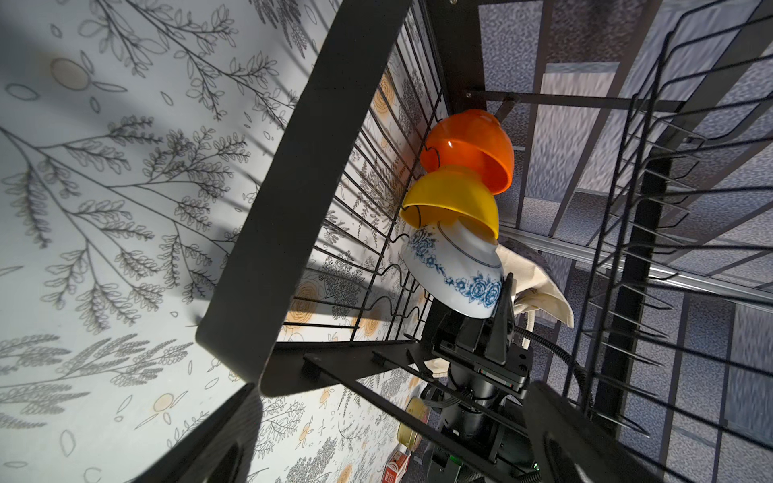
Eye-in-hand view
<question>If I drew a straight line from the orange bowl located at <468, 139> to the dish rack located at <664, 146>, how long would it be? Tell me briefly.</question>
<answer>Straight line: 178 mm.</answer>
<question>need width of the blue-and-white floral bowl located at <452, 259>
Tell me briefly.</question>
<answer>91 mm, roughly.</answer>
<question>camera to the orange bowl located at <468, 139> distance pls
Tell me briefly.</question>
<answer>It's 265 mm away.</answer>
